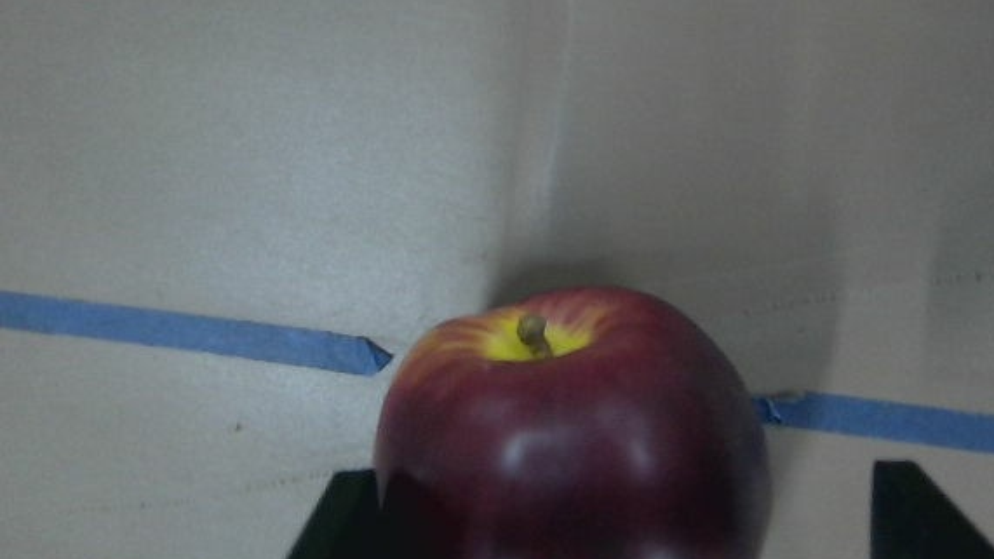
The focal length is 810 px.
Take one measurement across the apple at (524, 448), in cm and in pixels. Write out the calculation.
Actual size ≈ 7.5 cm
Edges: (375, 448), (765, 448)
Size in pixels = 765 - 375 = 390 px
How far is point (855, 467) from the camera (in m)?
0.20
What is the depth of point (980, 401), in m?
0.19
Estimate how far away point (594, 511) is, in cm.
13.3
